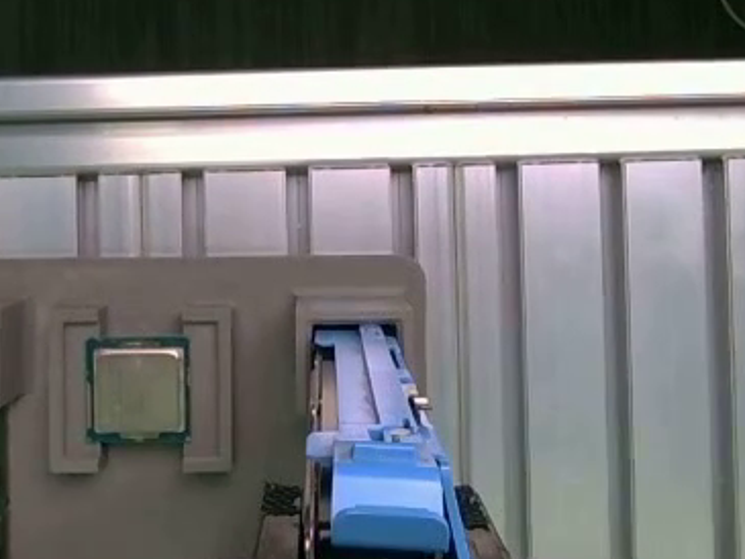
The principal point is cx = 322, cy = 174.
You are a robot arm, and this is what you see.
xyz of the processor relative to the camera, in m, axes x right, y up, z backward. (-0.065, -0.076, -0.282)
